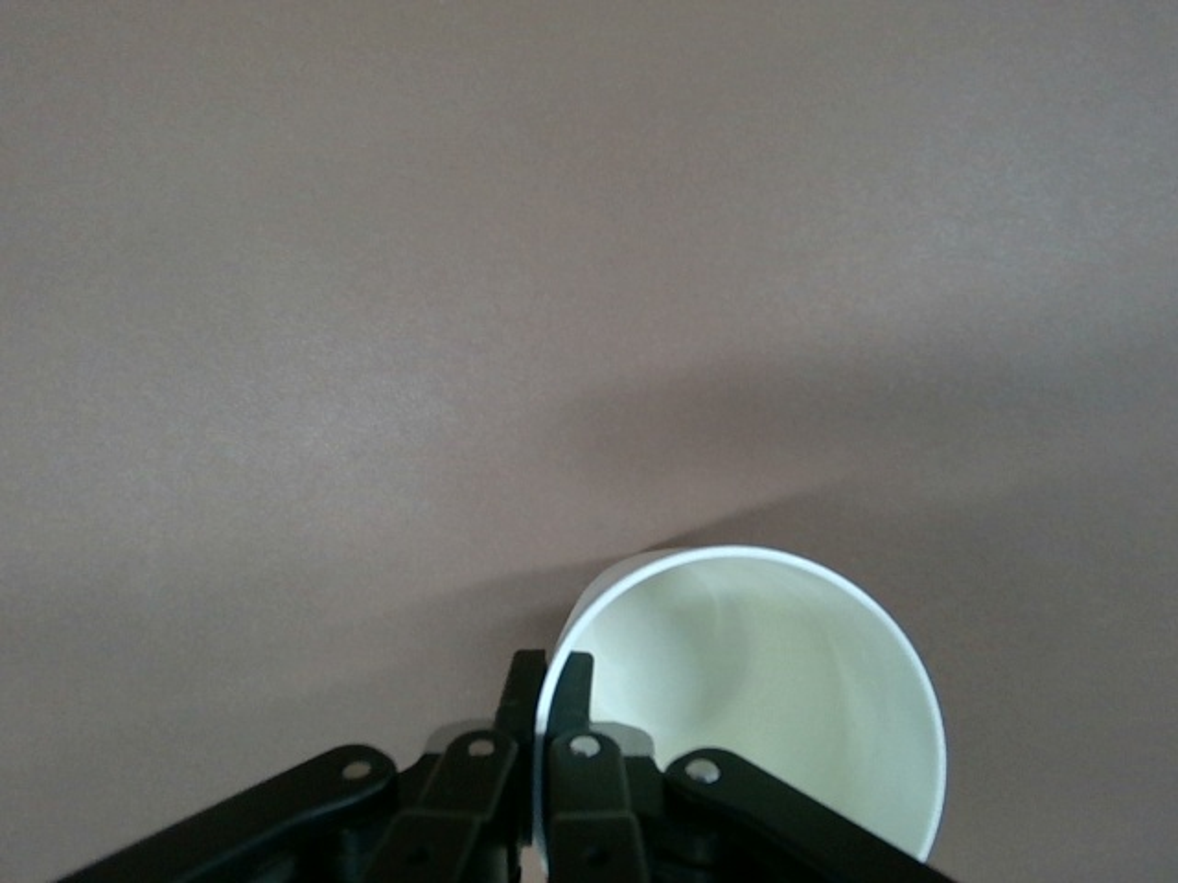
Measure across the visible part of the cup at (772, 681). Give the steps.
Physical span ≈ 8.2 cm
Endpoints: (569, 620), (942, 733)
Span in the image = sqrt((942 - 569)^2 + (733 - 620)^2) = 390 px
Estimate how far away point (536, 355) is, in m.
0.212
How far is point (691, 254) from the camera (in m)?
0.211
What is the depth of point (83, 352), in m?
0.213
